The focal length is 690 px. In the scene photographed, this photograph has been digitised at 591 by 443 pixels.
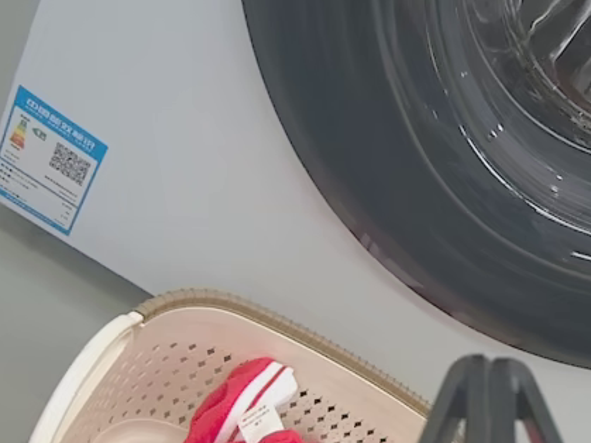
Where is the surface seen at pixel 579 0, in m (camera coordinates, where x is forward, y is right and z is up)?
(0.393, 0.164, 0.131)

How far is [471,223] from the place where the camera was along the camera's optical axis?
408 mm

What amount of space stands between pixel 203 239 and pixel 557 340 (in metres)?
0.257

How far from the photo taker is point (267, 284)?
0.525 meters

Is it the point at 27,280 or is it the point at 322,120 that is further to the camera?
the point at 27,280

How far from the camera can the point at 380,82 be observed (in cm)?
39.1

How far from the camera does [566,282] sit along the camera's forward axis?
0.403 m

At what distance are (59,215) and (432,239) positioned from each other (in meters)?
0.281

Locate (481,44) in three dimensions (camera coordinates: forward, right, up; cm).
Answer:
(41.7, 11.1, 10.7)

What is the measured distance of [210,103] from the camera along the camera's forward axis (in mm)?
459

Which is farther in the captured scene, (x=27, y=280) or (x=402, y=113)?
(x=27, y=280)

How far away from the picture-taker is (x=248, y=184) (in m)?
0.482

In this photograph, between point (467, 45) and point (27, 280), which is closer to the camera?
point (467, 45)

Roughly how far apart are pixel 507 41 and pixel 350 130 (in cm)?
11.3

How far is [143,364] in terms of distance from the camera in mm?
453

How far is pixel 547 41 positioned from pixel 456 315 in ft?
0.597

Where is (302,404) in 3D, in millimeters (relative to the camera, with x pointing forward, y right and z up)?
(498, 5, -131)

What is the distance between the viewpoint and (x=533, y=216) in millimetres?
405

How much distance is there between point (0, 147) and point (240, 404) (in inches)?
9.69

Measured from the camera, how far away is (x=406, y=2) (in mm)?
388

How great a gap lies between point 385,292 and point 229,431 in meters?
0.141
